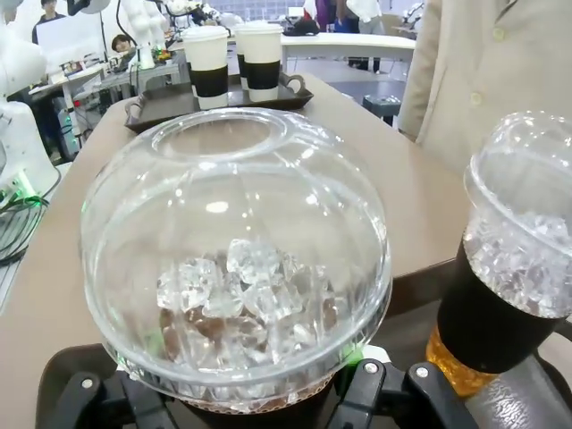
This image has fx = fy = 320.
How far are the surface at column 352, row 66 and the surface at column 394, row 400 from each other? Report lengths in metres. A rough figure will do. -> Roughly 5.7 m.
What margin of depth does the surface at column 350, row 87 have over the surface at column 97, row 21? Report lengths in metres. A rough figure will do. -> Roughly 2.2 m.
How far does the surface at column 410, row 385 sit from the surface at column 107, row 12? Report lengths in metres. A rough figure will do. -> Roughly 2.8 m.
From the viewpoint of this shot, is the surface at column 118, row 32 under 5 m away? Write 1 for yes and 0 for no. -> 1
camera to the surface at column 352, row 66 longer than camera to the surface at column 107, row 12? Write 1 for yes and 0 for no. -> 1
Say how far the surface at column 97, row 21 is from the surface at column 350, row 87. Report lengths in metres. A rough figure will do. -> Roughly 3.2 m.
